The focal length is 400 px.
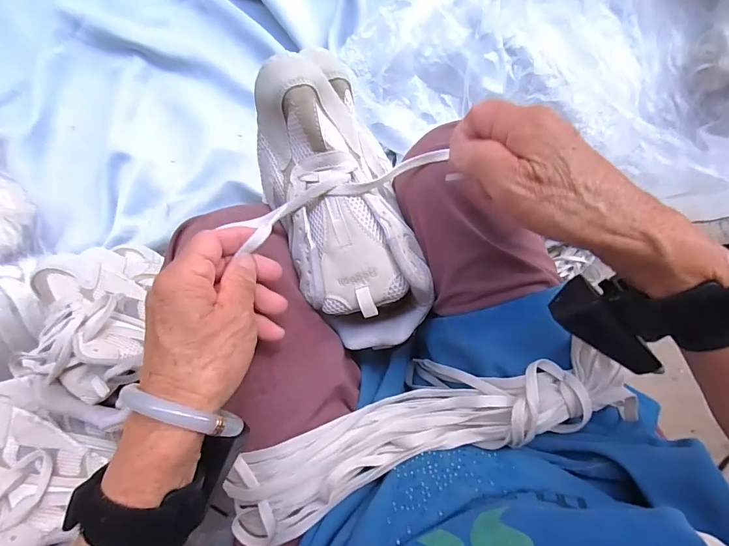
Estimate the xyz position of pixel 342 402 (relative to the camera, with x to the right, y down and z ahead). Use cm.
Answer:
(-1.8, 10.9, 33.7)

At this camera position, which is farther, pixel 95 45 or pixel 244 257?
pixel 95 45

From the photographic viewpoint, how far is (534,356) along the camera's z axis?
11.81 inches

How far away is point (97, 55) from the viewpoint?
694 mm

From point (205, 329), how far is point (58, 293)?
336 mm

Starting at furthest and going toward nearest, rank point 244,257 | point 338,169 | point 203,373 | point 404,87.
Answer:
point 404,87 → point 338,169 → point 244,257 → point 203,373

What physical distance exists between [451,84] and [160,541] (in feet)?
2.303

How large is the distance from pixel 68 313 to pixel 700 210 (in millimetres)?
978

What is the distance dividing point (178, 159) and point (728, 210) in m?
0.981

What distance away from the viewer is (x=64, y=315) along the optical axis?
0.416 meters

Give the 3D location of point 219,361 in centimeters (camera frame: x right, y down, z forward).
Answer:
(-7.7, 4.7, 21.3)

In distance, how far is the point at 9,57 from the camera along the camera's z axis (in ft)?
2.492

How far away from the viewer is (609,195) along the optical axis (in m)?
0.201

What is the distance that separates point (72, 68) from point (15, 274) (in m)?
0.372

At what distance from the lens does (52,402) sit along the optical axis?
40.3 cm

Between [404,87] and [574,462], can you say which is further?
[404,87]

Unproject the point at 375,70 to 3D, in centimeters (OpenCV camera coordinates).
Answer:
(1.7, -32.5, 64.3)

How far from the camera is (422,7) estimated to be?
2.024ft

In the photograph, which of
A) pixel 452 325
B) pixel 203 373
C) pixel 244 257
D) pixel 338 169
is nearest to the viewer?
pixel 203 373

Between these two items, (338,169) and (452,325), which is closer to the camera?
(338,169)

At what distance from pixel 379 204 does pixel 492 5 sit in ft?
1.700

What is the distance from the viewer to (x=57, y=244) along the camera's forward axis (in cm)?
66.9

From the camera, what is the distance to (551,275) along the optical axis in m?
0.305
